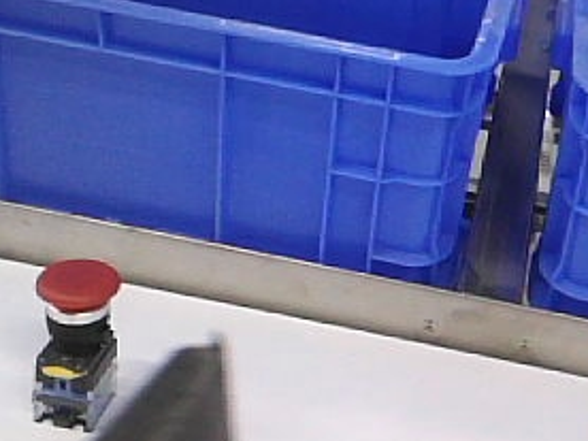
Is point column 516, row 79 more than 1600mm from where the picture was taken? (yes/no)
No
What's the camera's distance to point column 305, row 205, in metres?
0.616m
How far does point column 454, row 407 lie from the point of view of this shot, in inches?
22.5in
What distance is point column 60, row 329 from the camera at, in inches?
20.4in
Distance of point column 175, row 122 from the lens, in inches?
23.9in
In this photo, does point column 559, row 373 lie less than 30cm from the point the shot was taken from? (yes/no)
No
